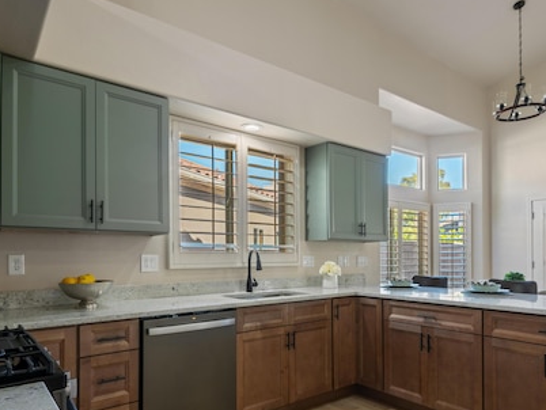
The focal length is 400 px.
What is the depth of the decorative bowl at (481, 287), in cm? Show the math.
Edge pixels: (465, 289), (502, 289)
Physical span ≈ 28.2 cm
Apparent span = 502 - 465 = 37 px
Depth = focal length · physical span / apparent span = 400 · 28.2 / 37 = 304.9 cm
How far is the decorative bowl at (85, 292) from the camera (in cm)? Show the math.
Edge pixels: (58, 284), (112, 282)
Physical span ≈ 31.3 cm
Apparent span = √((112 - 58)² + (284 - 282)²) = 54 px
Depth = focal length · physical span / apparent span = 400 · 31.3 / 54 = 231.9 cm
